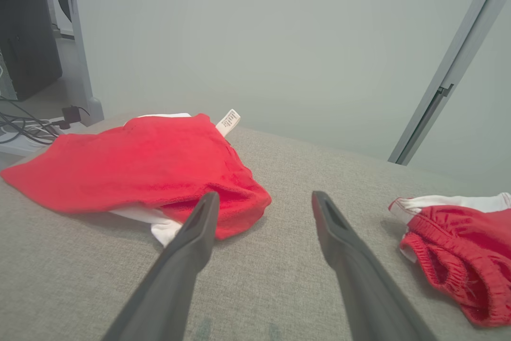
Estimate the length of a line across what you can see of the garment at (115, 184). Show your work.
True size ≈ 21.5 cm
Opposite edges: (25, 195), (249, 169)
Size in the image = √((249 − 25)² + (195 − 169)²) = 226 px
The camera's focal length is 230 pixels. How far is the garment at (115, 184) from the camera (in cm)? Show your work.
Depth = focal length × true size ÷ size in the image = 230 × 21.5 ÷ 226 = 21.9 cm
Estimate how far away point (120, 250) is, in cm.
18.4
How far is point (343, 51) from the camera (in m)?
0.58
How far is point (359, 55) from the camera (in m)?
0.58
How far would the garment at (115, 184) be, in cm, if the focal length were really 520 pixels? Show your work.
Depth = focal length × true size ÷ size in the image = 520 × 21.5 ÷ 226 = 49.5 cm
